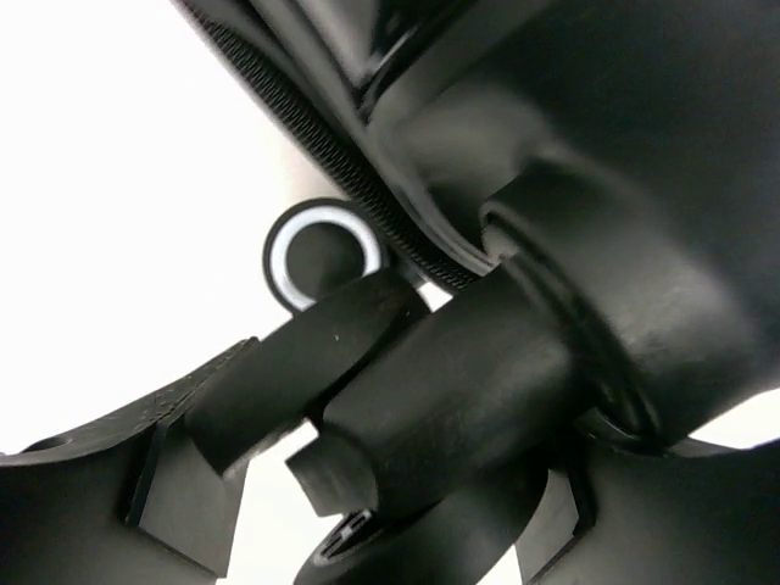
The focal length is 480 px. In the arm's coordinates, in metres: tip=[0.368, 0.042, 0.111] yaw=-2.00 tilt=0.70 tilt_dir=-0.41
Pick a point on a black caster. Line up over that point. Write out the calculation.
Black caster: pixel (488, 404)
Where the gripper would land: (373, 352)
Gap right in the image ≈ 0.023 m
Gap up in the image ≈ 0.015 m (measured parallel to the ground, though from here the point appears below the landing spot)
Image right, in the arm's axes = (cos(yaw), sin(yaw)) = (cos(-2.00), sin(-2.00)) = (-0.416, -0.909)
Image up, in the arm's axes = (-sin(yaw), cos(yaw)) = (0.909, -0.416)
Move = gap right × image right + gap up × image up = 0.023 × (-0.416, -0.909) + 0.015 × (0.909, -0.416) = (0.004, -0.027) m
Target = tip + move = (0.368, 0.042) + (0.004, -0.027) = (0.372, 0.015) m
Length of the move = √(0.004² + (-0.027)²) = 0.027 m
Lined up before moving (within 0.02 m)? 0.027 ≥ 0.02, so no
